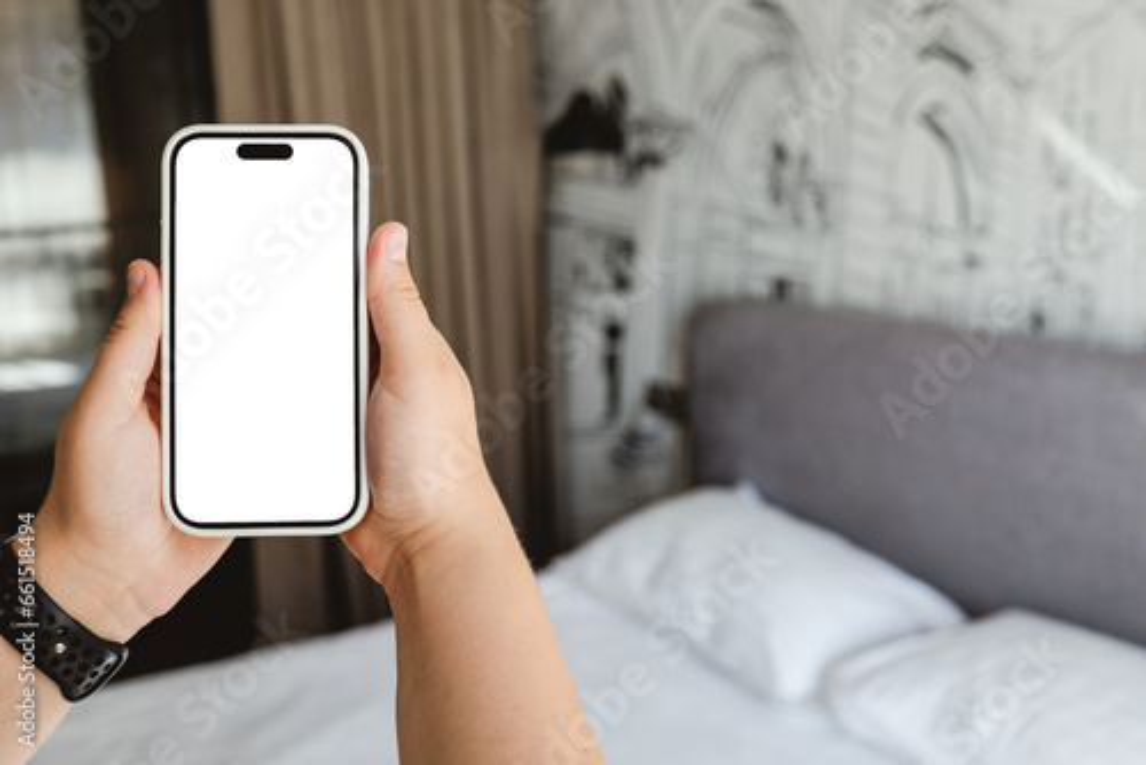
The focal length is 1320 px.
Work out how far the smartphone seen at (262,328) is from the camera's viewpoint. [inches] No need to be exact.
Its depth is about 19 in.
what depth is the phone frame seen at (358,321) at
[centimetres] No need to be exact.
It's roughly 49 cm from the lens.
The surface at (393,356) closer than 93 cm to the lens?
yes
